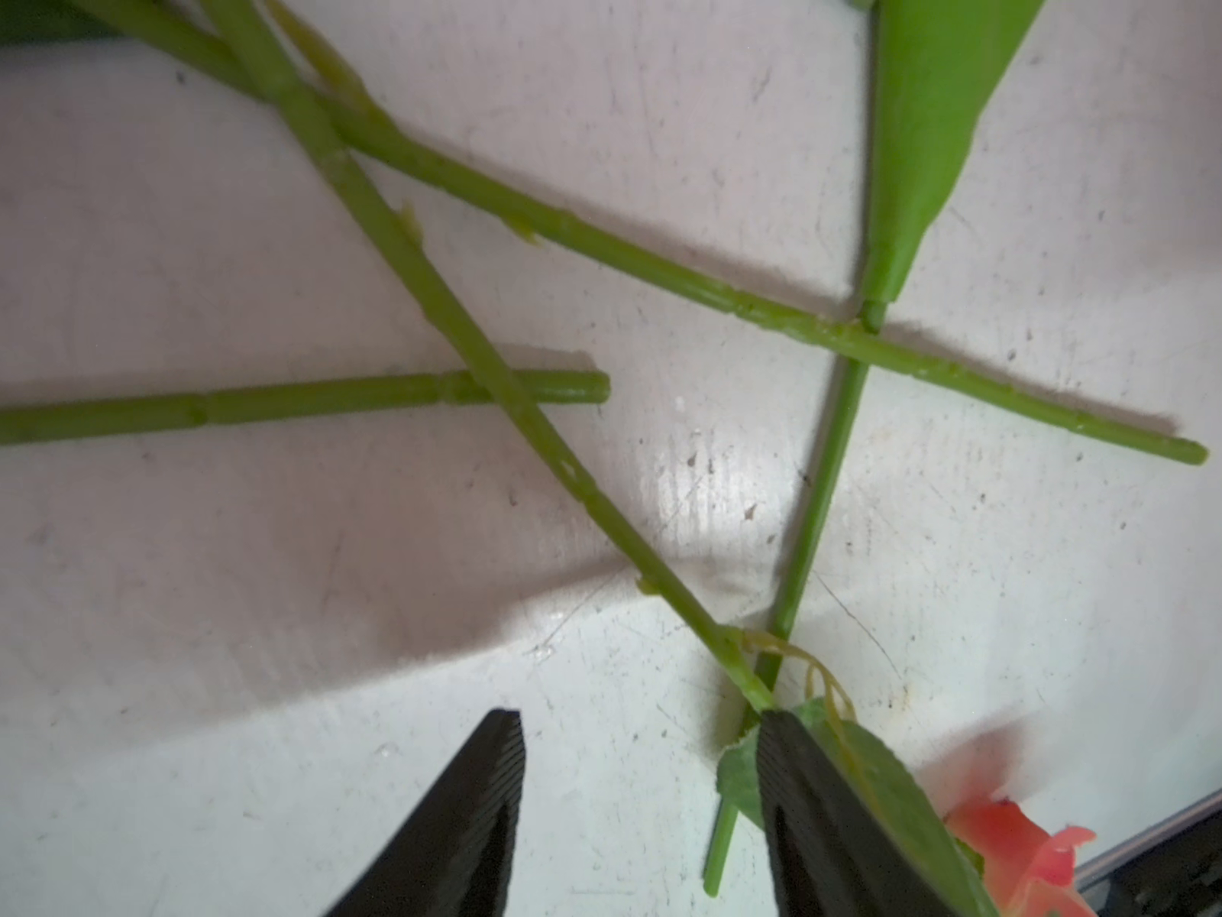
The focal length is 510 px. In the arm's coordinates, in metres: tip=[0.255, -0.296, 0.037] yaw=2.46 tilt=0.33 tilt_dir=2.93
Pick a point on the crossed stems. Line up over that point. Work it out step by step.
Crossed stems: pixel (505, 399)
Going straight down, the gripper lands at: (604, 651)
Error right in the image ≈ -0.017 m
Error up in the image ≈ 0.058 m
Image right, in the arm's axes = (cos(yaw), sin(yaw)) = (cos(2.46), sin(2.46)) = (-0.777, 0.630)
Image up, in the arm's axes = (-sin(yaw), cos(yaw)) = (-0.630, -0.777)
Move = error right · image right + error up · image up = -0.017 · (-0.777, 0.630) + 0.058 · (-0.630, -0.777) = (-0.023, -0.056) m
New position = tip + move = (0.255, -0.296) + (-0.023, -0.056) = (0.232, -0.352) m
Distance to move = √((-0.023)² + (-0.056)²) = 0.061 m
Lined up to begin with (within 0.02 m)? 0.061 ≥ 0.02, so no
